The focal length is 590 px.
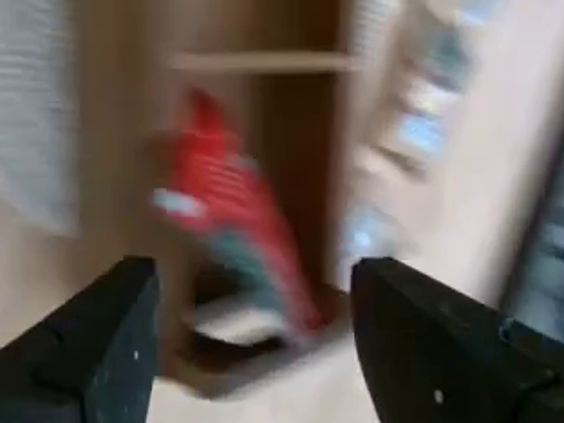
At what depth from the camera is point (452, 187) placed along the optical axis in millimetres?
373

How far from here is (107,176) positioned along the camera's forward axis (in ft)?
0.618

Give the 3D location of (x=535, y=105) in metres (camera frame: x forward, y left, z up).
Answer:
(0.439, -0.178, 0.076)

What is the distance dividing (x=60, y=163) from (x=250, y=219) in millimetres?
64

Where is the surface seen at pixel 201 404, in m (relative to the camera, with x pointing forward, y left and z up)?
(0.251, 0.035, -0.081)

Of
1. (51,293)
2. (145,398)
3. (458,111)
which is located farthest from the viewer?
(458,111)

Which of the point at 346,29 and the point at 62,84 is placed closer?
the point at 62,84

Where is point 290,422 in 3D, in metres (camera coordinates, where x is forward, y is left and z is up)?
(0.301, -0.002, -0.104)

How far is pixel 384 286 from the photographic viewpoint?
0.306 feet

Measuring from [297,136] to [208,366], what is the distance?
0.082 m

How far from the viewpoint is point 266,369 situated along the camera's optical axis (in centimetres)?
17.7

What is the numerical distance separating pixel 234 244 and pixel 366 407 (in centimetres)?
22.6

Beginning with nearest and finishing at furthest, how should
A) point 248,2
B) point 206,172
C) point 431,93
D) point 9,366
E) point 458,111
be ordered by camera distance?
point 9,366, point 206,172, point 248,2, point 431,93, point 458,111

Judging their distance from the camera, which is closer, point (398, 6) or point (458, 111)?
point (398, 6)

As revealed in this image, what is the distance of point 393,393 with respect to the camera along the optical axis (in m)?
0.092

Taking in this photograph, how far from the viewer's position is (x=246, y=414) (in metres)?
0.275

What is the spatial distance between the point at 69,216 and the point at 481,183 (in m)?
0.295

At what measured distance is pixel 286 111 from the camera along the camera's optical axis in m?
0.201

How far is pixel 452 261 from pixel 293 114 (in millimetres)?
229

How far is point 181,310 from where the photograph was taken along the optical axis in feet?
0.530

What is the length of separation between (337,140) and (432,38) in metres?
0.137

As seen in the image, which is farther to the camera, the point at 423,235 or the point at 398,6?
the point at 423,235

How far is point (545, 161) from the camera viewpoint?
1.534 ft
